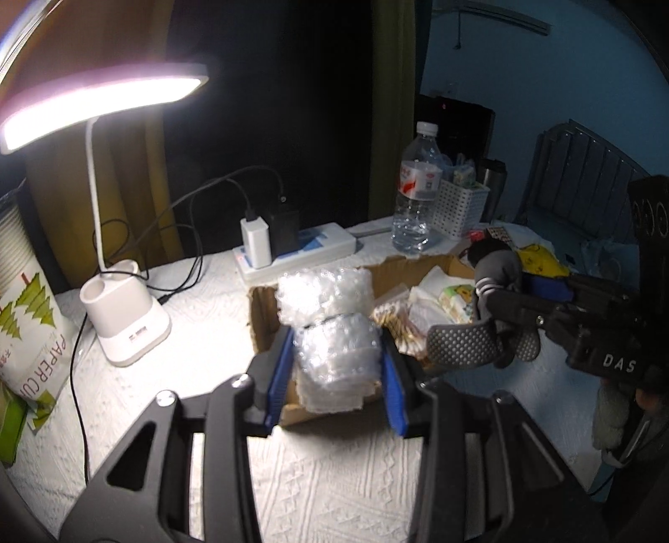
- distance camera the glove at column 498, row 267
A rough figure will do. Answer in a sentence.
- That's 145 mm.
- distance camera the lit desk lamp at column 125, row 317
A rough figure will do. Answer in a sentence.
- That's 231 mm.
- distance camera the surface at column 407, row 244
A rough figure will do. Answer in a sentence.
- That's 428 mm.
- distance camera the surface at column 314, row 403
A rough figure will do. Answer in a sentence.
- That's 102 mm.
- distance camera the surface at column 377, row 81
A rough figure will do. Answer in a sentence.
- That's 744 mm.
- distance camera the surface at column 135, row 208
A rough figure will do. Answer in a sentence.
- That's 368 mm.
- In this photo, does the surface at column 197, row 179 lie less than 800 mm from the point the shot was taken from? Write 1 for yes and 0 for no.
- 1
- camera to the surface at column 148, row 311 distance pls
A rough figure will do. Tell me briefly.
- 264 mm or so.
